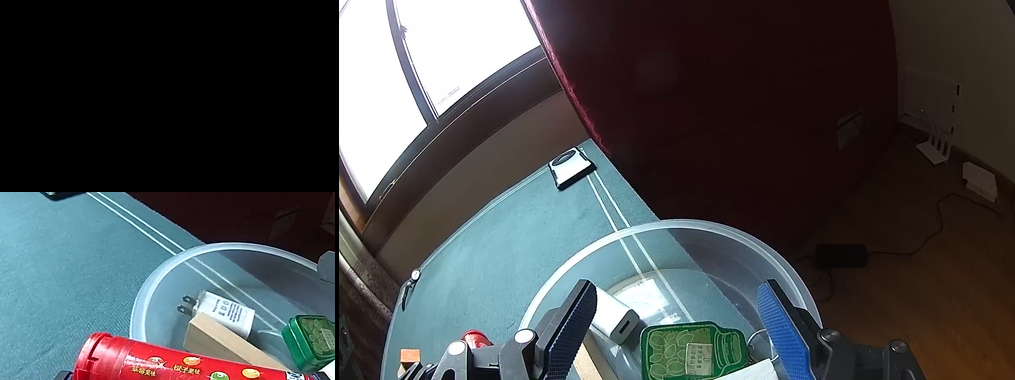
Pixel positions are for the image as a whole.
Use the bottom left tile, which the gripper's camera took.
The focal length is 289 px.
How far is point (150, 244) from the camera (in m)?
0.303
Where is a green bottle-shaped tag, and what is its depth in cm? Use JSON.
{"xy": [317, 342], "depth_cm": 19.8}
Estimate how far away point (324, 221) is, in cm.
182.8
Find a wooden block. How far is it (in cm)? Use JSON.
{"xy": [223, 344], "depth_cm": 18.1}
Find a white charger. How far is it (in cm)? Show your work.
Location: (228, 310)
Edge pixels: (184, 296), (252, 325)
Size in the image = √((252 − 184)² + (325 − 296)²) = 74 px
Physical size ≈ 5.9 cm
Distance from the camera = focal length × physical size ÷ size in the image = 289 × 5.9 ÷ 74 = 23.0 cm
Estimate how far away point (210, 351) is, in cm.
19.3
